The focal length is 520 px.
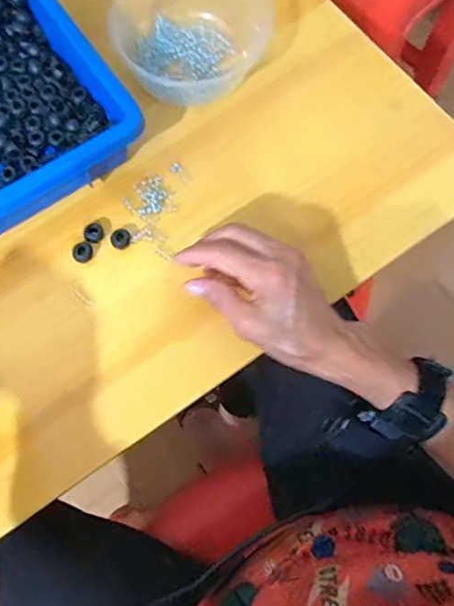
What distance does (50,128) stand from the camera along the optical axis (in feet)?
1.44

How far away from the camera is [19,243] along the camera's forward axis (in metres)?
0.42

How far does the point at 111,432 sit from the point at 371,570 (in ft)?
0.66

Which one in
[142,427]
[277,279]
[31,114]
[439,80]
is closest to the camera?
[277,279]

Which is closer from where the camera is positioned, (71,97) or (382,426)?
(382,426)

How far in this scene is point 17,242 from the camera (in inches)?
16.54

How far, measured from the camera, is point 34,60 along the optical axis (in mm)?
452

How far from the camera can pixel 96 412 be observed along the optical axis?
396 mm

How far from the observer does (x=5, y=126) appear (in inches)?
16.82

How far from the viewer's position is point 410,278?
927 mm

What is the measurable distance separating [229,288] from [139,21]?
11.86 inches

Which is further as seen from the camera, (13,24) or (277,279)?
(13,24)

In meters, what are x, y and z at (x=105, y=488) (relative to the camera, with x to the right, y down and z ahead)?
(-0.193, 0.290, 0.800)

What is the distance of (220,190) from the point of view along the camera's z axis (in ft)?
1.48

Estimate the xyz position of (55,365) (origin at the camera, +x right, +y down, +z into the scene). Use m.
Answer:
(-0.137, 0.050, 0.401)

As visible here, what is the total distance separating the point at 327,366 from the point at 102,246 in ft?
0.67

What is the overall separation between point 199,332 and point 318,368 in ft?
0.32

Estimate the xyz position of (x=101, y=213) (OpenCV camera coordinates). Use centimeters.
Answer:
(-10.9, -7.7, 43.5)

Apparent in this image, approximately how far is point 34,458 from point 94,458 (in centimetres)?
4.6

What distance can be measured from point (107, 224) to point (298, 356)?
19.5 centimetres

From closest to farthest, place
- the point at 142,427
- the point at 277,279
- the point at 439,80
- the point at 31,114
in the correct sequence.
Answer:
the point at 277,279, the point at 142,427, the point at 31,114, the point at 439,80

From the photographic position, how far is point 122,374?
406 mm

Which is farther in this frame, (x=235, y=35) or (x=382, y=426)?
(x=235, y=35)
